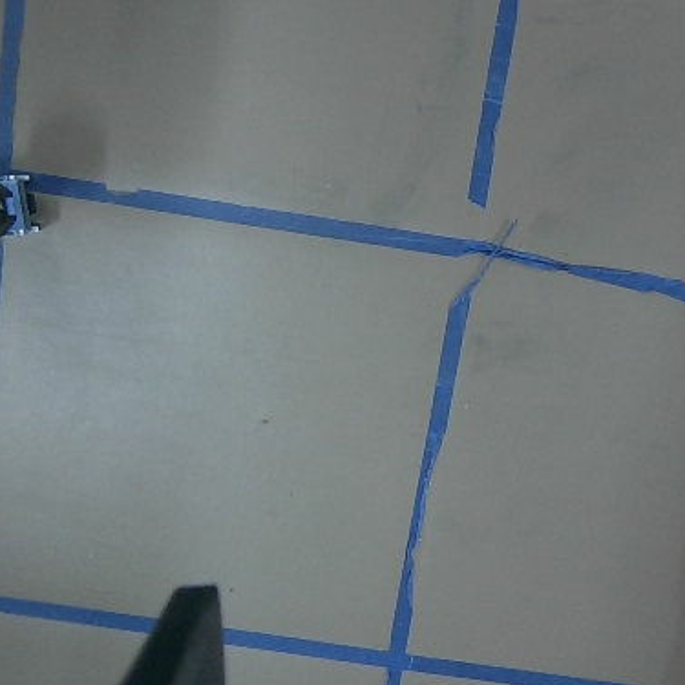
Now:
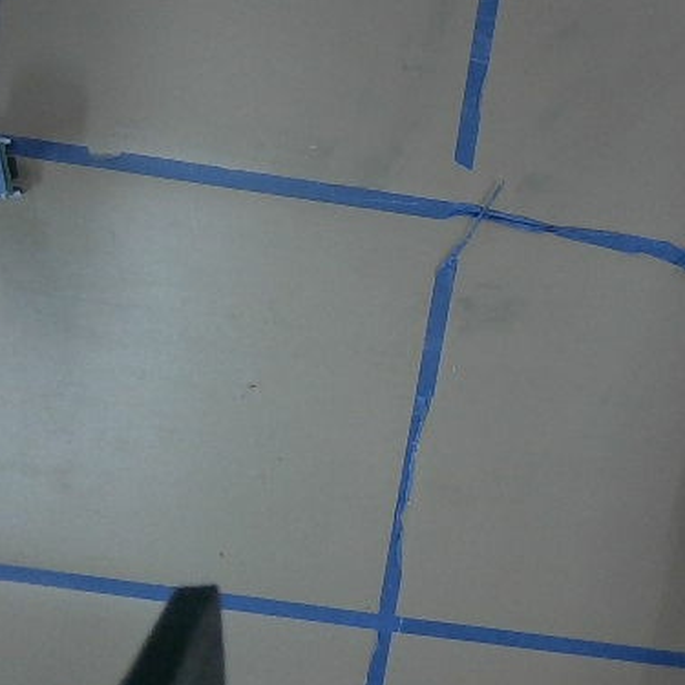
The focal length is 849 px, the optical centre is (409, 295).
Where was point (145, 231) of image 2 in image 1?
[160, 266]
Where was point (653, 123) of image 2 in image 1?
[665, 163]
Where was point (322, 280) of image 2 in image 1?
[335, 316]
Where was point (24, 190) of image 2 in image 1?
[42, 227]
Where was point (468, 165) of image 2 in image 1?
[481, 203]
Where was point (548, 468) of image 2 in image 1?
[560, 506]
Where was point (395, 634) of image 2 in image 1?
[405, 673]
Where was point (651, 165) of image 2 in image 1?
[663, 204]
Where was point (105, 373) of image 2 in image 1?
[118, 407]
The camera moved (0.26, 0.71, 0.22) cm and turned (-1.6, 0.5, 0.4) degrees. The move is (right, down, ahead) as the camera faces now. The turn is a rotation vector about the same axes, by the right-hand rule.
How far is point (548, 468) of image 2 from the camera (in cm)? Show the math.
Same point in image 1: (560, 506)
Lens distortion: small
Corrected for the turn = (560, 506) rotated by (1.6, -0.5, -0.4) degrees = (553, 480)
Shift in y = 480 − 468 = 12 px
Pixels from centre = 480 − 295 = 185 px
Depth = (focal length × move down − pixels from centre × move ahead) ÷ shift = (849 × 0.71 − 185 × 0.22) ÷ 12 = (602.79 − 40.7) ÷ 12 = 562.09 ÷ 12 = 46.8 cm
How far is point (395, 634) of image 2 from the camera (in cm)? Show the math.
Same point in image 1: (405, 673)
Lens distortion: small
Corrected for the turn = (405, 673) rotated by (1.6, -0.5, -0.4) degrees = (400, 645)
Shift in y = 645 − 634 = 11 px
Pixels from centre = 645 − 295 = 350 px
Depth = (focal length × move down − pixels from centre × move ahead) ÷ shift = (849 × 0.71 − 350 × 0.22) ÷ 11 = (602.79 − 77) ÷ 11 = 525.79 ÷ 11 = 47.8 cm
